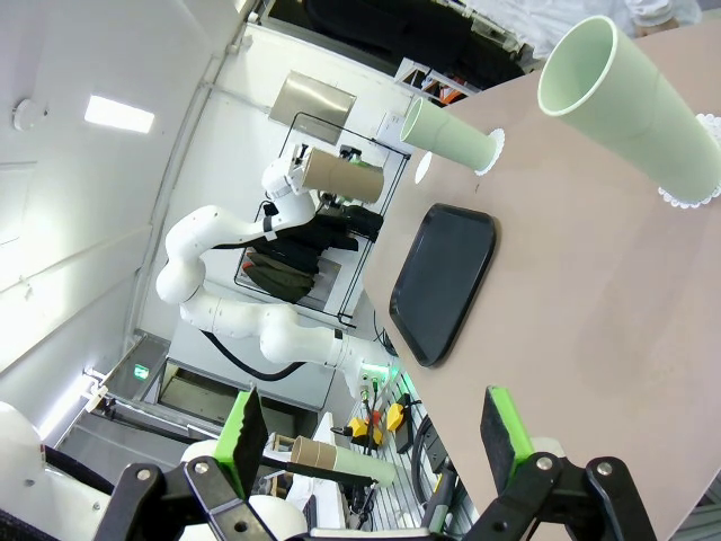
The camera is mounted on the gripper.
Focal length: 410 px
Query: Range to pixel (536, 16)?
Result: 65.0 centimeters
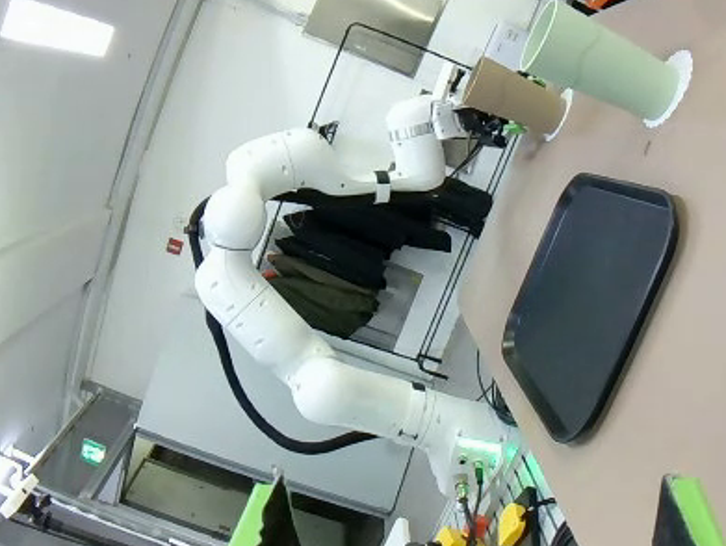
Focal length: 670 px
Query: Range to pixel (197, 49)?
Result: 443.8 centimeters
